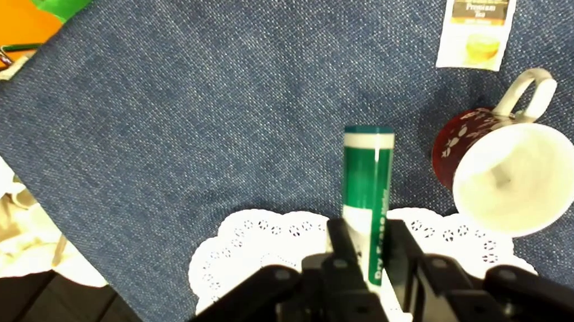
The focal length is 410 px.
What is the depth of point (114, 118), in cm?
42.6
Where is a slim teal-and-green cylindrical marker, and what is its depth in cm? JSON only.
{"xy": [369, 139], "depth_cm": 14.6}
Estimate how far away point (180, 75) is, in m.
0.40
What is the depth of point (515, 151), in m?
0.39
